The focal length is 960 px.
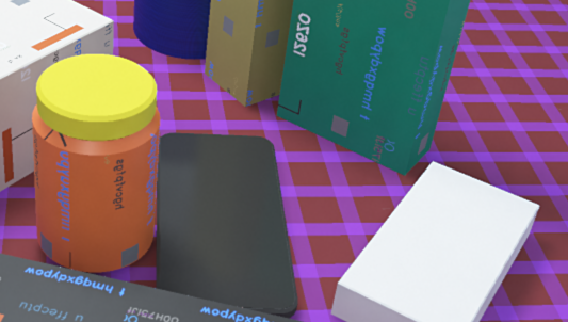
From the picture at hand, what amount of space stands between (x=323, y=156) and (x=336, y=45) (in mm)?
74

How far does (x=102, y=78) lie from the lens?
1.560ft

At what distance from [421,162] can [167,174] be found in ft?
0.55

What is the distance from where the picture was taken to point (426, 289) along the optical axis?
1.647 ft

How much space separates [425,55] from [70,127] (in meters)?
0.22

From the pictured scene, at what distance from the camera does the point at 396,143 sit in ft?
1.99

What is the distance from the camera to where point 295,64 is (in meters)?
0.62

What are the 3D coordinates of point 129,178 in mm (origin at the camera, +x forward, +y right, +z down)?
(476, -77, 9)

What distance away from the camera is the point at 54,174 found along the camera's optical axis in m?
0.47

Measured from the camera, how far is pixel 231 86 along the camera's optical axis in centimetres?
66.1

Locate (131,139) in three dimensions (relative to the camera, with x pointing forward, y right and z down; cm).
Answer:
(46.6, -7.5, -1.1)

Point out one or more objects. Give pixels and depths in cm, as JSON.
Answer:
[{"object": "phone", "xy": [223, 223], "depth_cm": 54.7}]

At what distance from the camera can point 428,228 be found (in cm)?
54.1

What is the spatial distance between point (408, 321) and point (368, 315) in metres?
0.02

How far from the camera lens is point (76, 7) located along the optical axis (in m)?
0.58
